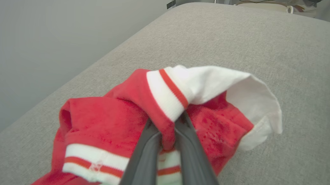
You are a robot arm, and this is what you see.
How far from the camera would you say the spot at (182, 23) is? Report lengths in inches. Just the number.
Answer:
16.1
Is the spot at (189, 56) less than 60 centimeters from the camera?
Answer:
yes
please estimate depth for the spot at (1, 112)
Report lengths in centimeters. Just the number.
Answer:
39.8
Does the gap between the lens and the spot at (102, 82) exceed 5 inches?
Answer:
yes
